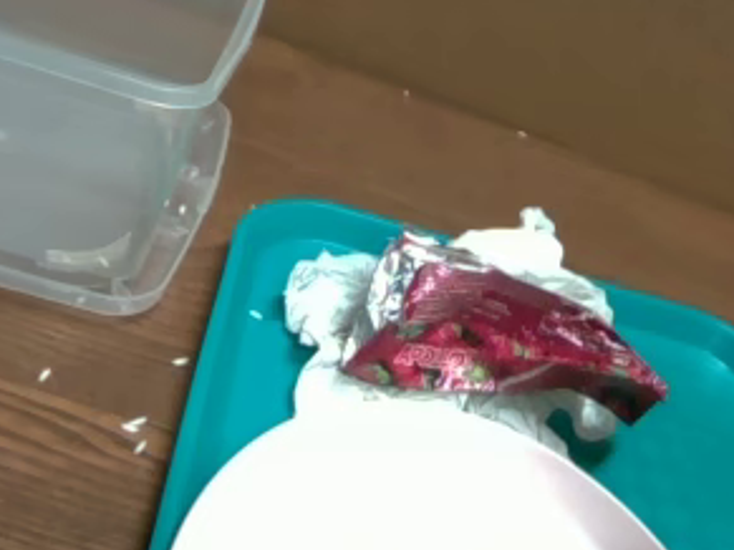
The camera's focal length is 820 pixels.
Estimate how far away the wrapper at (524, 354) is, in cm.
33.5
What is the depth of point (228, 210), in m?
0.416
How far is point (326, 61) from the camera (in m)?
0.610
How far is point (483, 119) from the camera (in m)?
0.625
